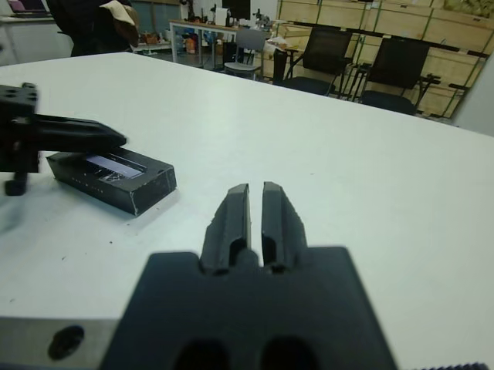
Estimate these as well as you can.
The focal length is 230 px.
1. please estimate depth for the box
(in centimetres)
Roughly 20.4 centimetres
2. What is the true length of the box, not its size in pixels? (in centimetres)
Roughly 11.8 centimetres
